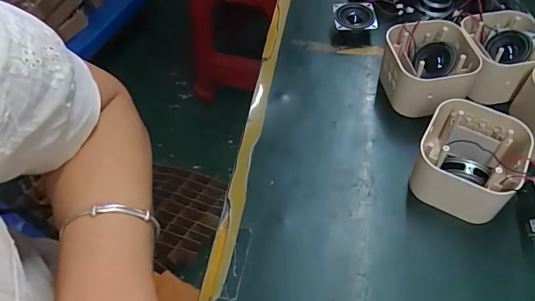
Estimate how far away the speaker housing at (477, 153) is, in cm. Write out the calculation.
Opposite edges: (493, 109), (453, 216)
Actual size: about 10.7 cm
Apparent size = sqrt((493 - 453)^2 + (216 - 109)^2) = 114 px
Focal length: about 400 px
Depth = focal length * actual size / apparent size = 400 * 10.7 / 114 = 37.5 cm
